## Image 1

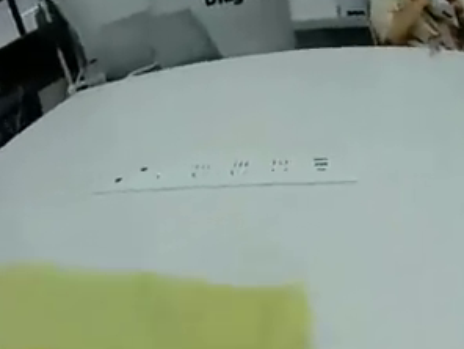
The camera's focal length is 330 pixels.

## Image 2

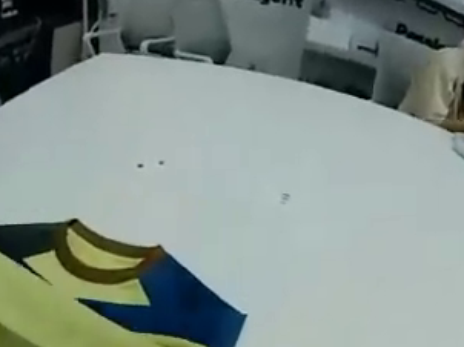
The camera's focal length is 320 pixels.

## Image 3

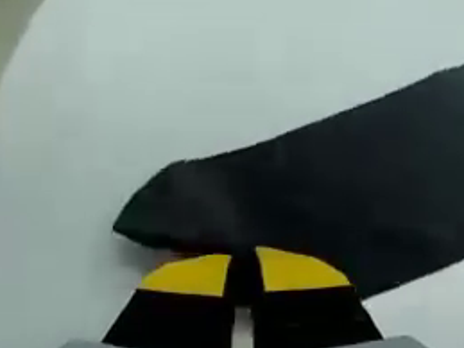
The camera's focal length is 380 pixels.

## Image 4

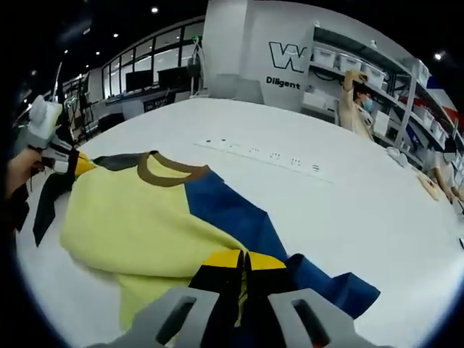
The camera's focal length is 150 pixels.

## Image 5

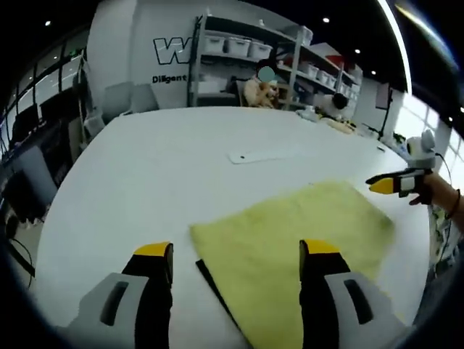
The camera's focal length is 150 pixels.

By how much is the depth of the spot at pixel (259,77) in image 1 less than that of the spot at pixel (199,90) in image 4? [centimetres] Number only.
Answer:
139.3
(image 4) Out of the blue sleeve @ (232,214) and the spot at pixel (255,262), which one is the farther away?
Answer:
blue sleeve @ (232,214)
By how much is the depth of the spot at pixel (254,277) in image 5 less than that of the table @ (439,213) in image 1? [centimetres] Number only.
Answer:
9.3
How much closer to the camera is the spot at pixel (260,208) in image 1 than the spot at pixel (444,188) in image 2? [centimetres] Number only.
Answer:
30.0
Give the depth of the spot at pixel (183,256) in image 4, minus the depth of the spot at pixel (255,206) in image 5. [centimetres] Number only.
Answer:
-12.7
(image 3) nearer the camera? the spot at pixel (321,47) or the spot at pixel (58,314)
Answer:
spot at pixel (58,314)
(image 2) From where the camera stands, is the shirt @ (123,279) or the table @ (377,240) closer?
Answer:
shirt
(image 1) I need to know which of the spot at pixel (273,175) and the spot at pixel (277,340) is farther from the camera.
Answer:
spot at pixel (273,175)
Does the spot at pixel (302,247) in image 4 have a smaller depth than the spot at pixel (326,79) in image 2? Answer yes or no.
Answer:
yes
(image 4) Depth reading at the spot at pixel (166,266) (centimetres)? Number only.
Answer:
10.3
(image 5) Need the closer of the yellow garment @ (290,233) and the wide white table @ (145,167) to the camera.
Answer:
yellow garment
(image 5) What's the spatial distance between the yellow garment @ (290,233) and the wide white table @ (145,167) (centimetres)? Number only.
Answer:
30.5
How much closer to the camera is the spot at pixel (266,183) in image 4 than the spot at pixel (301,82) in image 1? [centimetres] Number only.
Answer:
34.7
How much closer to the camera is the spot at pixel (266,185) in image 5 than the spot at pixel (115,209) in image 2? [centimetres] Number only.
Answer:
12.0
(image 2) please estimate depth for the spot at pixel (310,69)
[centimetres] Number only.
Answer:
226.0
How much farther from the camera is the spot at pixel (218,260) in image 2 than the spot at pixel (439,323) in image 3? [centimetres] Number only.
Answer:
20.2
